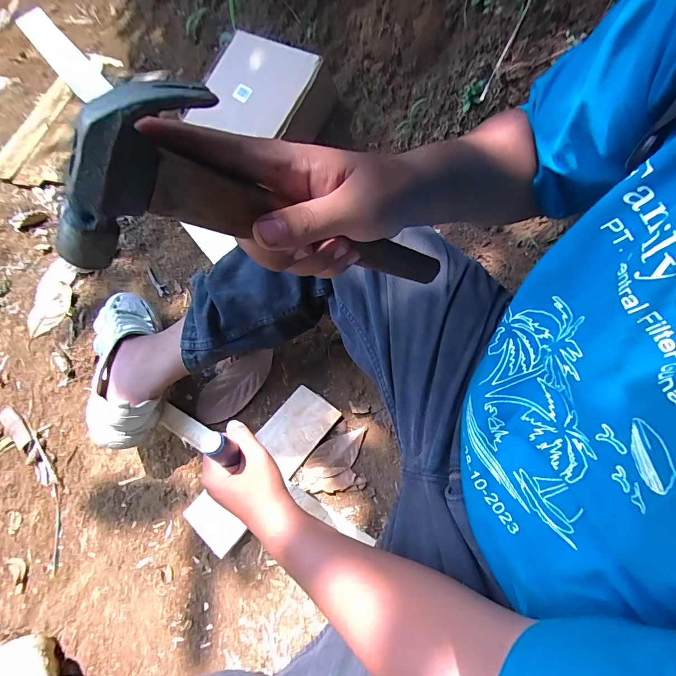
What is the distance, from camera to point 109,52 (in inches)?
42.49

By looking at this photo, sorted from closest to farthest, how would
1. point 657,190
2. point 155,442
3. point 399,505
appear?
point 657,190 → point 399,505 → point 155,442

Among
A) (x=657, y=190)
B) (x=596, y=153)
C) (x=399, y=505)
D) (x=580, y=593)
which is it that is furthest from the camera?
(x=399, y=505)

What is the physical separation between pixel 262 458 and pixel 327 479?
21.9cm

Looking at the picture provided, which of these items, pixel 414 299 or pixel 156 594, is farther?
pixel 156 594

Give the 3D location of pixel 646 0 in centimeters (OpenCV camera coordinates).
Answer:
(18.3, -20.0, 21.5)

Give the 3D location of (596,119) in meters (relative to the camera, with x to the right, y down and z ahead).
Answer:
(0.181, -0.153, 0.253)

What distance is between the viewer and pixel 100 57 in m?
1.070

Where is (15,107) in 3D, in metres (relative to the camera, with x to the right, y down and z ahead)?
(-0.921, -0.658, 1.033)

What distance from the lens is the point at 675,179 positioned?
18.9 cm

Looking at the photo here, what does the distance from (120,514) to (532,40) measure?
980 millimetres

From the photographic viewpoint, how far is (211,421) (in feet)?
2.028

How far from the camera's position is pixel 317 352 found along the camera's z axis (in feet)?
2.180

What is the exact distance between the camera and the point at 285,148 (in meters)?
0.200

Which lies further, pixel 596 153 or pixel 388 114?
pixel 388 114

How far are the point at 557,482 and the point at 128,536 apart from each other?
24.32 inches

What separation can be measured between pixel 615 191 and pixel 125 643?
2.535 ft

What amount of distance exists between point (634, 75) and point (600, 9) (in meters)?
0.452

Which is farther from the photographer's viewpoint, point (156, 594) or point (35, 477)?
point (35, 477)

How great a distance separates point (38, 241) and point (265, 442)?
2.345 feet

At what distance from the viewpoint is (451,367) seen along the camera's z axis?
41.0 cm

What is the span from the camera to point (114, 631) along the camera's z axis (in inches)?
20.91

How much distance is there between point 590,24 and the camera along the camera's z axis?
1.702 feet
